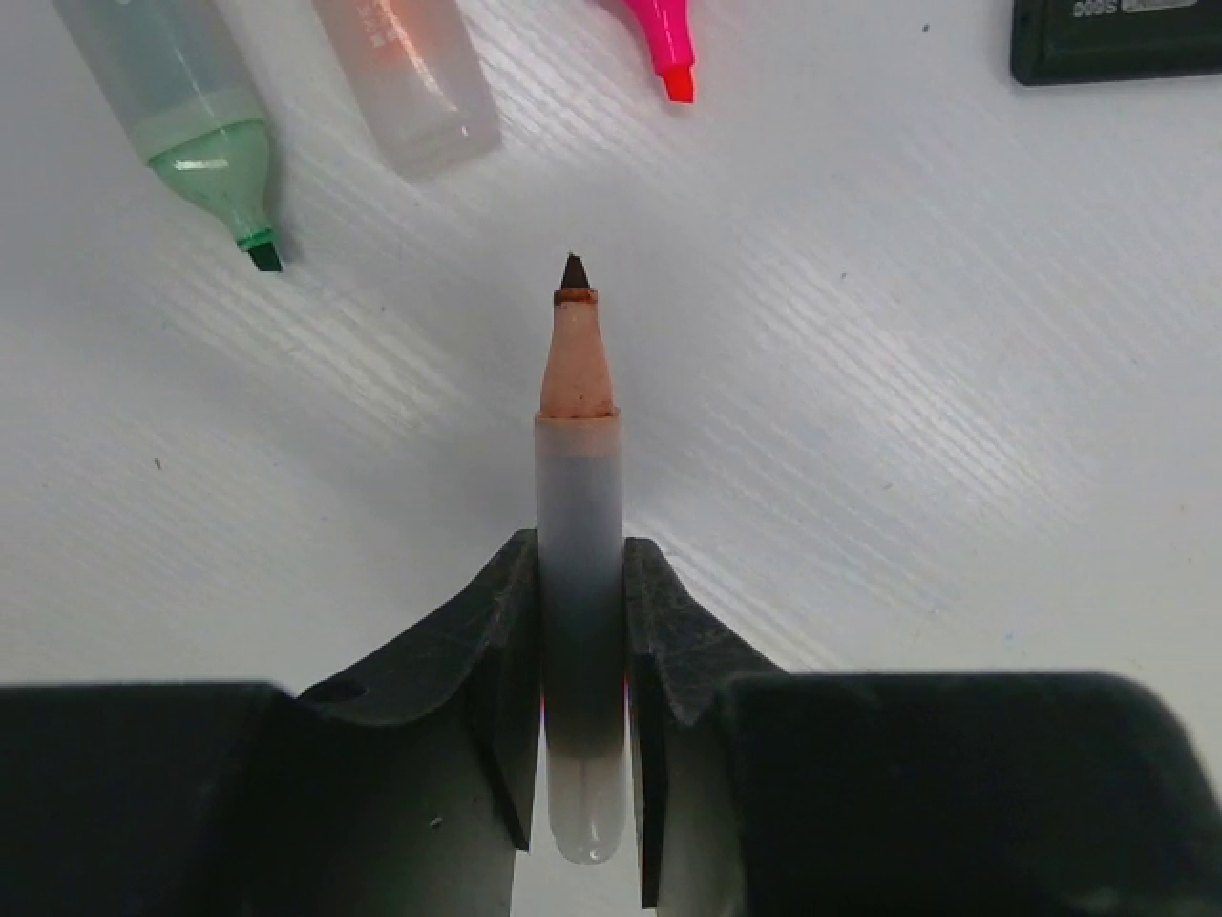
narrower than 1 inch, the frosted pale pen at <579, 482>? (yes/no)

Yes.

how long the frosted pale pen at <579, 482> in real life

4.1 inches.

